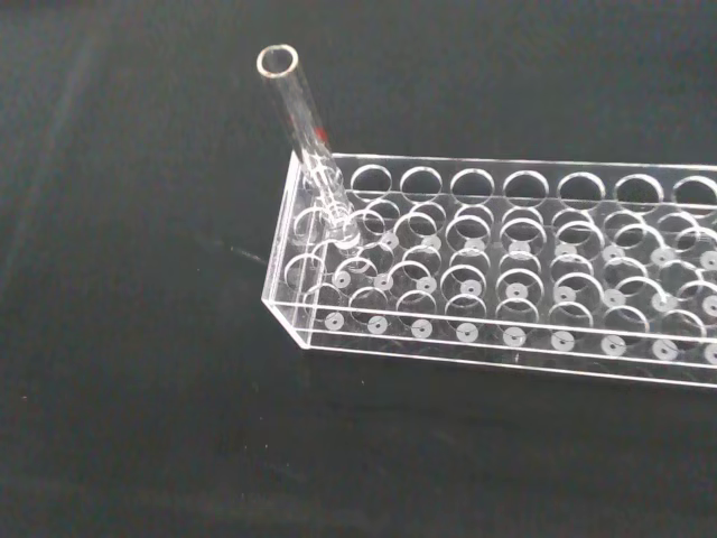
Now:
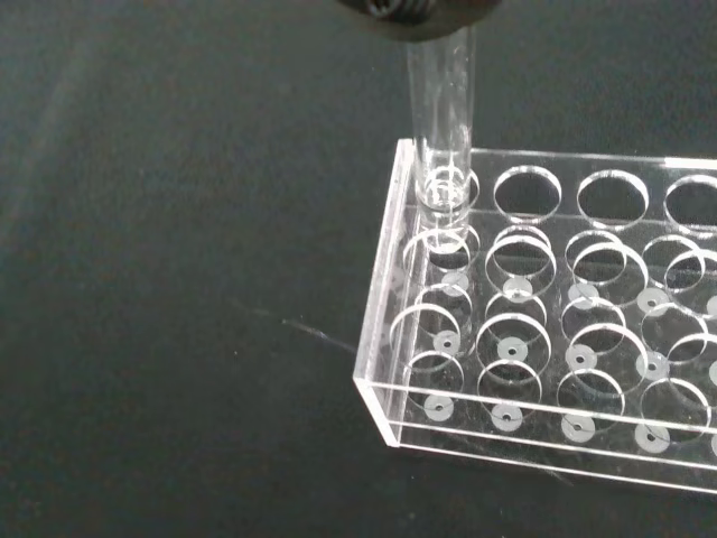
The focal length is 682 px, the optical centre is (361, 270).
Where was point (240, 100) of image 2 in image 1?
[204, 90]
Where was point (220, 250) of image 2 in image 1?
[187, 202]
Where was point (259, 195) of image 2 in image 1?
[216, 163]
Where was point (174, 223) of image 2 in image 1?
[155, 182]
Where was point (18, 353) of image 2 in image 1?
[48, 271]
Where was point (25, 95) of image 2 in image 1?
[45, 82]
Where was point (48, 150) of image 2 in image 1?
[64, 126]
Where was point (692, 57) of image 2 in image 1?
[526, 68]
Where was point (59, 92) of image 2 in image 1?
[71, 80]
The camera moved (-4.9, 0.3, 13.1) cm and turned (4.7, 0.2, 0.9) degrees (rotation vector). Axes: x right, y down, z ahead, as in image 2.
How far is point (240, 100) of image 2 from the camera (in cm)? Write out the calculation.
Same point in image 1: (204, 90)
Lens distortion: small
With the camera's turn undone = (204, 90) rotated by (-4.7, -0.2, -0.9) degrees = (202, 151)
Shift in y = 151 - 100 = 51 px
Pixels from centre = 151 - 270 = -119 px
Depth = (focal length * move down - pixels from centre * move ahead) / shift = (682 * 0.3 - (-119) * 13.1) / 51 = (204.6 - (-1558.9)) / 51 = 1763.5 / 51 = 34.6 cm
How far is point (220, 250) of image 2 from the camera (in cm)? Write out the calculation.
Same point in image 1: (187, 202)
Lens distortion: small
With the camera's turn undone = (187, 202) rotated by (-4.7, -0.2, -0.9) degrees = (185, 261)
Shift in x = 185 - 220 = -35 px
Pixels from centre = 185 - 361 = -176 px
Depth = (focal length * move right - pixels from centre * move ahead) / shift = (682 * (-4.9) - (-176) * 13.1) / (-35) = (-3341.8 - (-2305.6)) / (-35) = -1036.2 / (-35) = 29.6 cm
